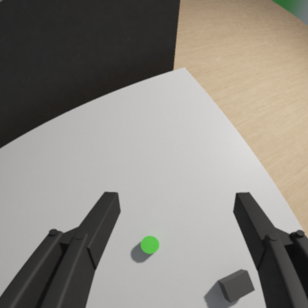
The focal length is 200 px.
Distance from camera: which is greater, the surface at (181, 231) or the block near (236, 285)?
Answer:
the surface at (181, 231)
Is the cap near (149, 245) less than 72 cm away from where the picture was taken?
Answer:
yes
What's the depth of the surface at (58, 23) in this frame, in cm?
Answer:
approximately 38.7 cm
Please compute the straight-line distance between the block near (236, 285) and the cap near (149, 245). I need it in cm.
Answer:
approximately 19.8 cm
